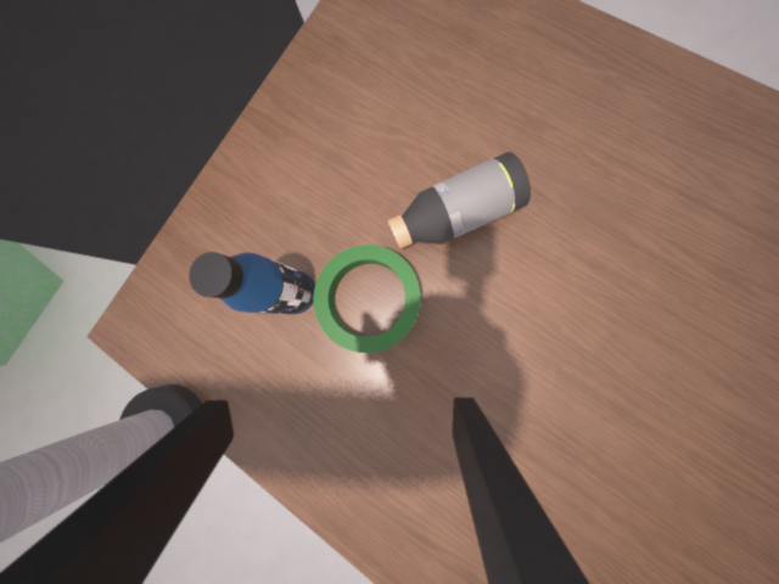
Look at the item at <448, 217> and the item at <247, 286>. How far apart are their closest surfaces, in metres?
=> 0.10 metres
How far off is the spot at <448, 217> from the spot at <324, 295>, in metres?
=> 0.14 metres
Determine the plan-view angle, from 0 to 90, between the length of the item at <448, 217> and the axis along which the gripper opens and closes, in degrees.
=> 22°
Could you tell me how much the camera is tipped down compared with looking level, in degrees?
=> 82°
